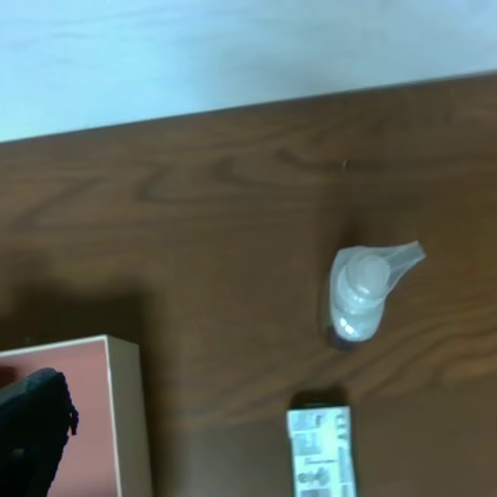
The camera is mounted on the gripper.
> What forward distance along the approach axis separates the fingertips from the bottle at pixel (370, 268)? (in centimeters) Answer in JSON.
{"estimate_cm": 20.7}
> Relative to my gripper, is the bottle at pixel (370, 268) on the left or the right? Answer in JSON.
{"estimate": "right"}
